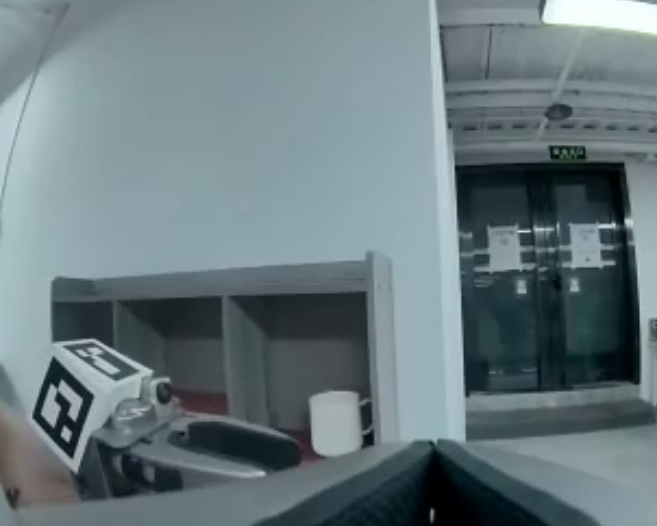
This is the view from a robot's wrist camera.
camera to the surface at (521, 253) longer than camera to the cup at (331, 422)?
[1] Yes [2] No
1
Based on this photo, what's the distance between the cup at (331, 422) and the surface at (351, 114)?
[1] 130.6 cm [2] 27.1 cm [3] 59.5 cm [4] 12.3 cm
3
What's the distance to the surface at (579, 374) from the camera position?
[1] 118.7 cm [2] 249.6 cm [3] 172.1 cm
2
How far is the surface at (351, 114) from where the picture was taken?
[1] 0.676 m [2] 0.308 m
1
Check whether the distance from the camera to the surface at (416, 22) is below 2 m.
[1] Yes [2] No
1
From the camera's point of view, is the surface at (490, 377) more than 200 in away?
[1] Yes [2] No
2
